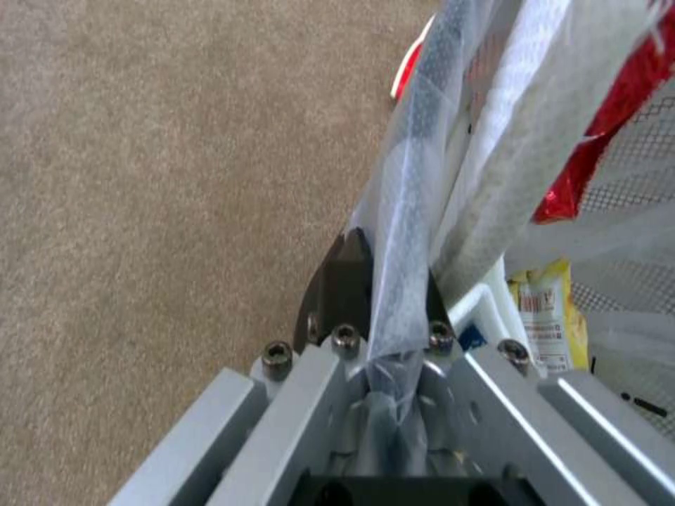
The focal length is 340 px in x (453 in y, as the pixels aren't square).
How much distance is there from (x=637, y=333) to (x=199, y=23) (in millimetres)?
498

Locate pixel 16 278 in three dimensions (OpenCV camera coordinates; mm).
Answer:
(-282, 15, 299)

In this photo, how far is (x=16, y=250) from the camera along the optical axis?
12.08 inches

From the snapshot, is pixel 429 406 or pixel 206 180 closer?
pixel 429 406

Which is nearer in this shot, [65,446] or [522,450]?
[522,450]

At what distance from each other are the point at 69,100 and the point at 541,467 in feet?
1.536

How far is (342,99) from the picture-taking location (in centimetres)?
45.4

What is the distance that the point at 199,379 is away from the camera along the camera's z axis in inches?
12.18

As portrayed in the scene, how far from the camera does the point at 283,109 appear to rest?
42.6 cm

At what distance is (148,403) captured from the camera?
29.3 centimetres

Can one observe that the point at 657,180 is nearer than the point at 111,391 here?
Yes

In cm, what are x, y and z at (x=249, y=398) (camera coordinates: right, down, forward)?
(-2.0, 2.5, 7.9)

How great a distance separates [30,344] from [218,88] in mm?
269

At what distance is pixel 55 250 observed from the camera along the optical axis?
0.313 meters

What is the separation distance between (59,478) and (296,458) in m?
0.304

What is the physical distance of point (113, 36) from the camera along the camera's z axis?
40.3cm

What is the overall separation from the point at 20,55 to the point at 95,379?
28.8 cm

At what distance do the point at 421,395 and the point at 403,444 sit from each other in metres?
0.012

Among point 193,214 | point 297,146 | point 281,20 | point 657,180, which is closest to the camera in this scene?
point 657,180

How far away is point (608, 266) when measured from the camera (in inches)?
7.68

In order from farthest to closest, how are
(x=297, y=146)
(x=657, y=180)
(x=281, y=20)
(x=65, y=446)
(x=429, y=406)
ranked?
(x=281, y=20)
(x=297, y=146)
(x=65, y=446)
(x=657, y=180)
(x=429, y=406)

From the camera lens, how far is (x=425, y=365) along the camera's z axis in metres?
0.099

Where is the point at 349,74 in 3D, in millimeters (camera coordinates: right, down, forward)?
(17, -186, 471)
